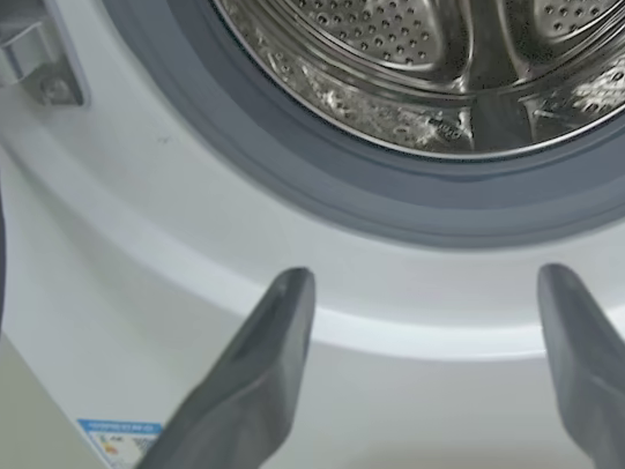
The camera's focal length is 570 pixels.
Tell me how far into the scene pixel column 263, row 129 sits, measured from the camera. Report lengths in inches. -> 12.3 in
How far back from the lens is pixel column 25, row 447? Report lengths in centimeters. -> 64.1 cm
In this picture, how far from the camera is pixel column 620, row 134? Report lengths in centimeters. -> 31.7 cm
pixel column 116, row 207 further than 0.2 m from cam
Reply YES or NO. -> YES
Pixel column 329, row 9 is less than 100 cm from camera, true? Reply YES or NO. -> YES
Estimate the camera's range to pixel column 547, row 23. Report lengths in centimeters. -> 60.7 cm
